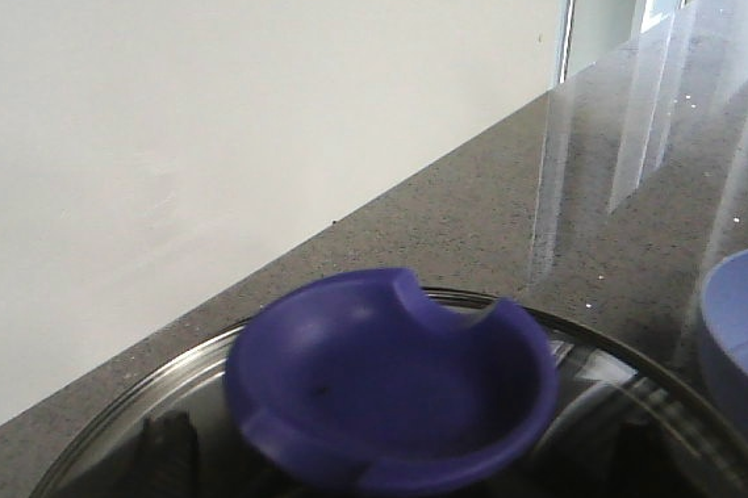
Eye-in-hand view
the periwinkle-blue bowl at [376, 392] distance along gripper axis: 3 centimeters
